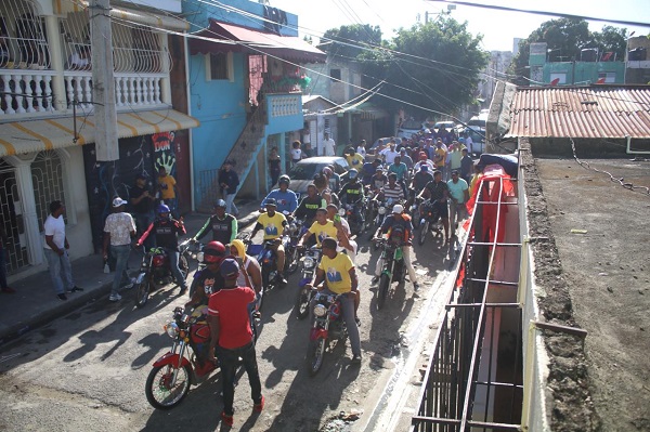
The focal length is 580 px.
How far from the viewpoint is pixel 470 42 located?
3353 centimetres

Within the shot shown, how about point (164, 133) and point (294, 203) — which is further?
point (164, 133)

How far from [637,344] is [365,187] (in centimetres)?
1318

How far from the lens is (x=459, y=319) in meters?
5.00

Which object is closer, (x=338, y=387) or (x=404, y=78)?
(x=338, y=387)

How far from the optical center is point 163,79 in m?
14.3

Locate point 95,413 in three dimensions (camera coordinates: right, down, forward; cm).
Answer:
(-237, 204, 602)

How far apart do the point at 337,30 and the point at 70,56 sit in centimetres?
3400

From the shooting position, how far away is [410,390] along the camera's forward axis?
659 centimetres

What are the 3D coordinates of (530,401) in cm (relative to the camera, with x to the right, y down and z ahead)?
(92, 83, 262)

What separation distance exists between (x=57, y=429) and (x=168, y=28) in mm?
10430

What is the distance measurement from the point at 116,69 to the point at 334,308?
8601mm

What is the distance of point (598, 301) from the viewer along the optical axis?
10.8ft

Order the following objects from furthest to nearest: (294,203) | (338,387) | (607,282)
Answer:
(294,203) > (338,387) > (607,282)

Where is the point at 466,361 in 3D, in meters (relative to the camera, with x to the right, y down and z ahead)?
(1.38, 1.42, 5.70)

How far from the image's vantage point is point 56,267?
358 inches

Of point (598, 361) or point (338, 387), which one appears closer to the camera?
point (598, 361)

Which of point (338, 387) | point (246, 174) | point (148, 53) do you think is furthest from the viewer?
point (246, 174)

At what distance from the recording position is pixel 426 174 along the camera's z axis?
14227 millimetres

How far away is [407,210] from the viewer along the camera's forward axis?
43.3 feet

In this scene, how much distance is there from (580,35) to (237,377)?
182ft

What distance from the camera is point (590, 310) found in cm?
316

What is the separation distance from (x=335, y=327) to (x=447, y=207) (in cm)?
604
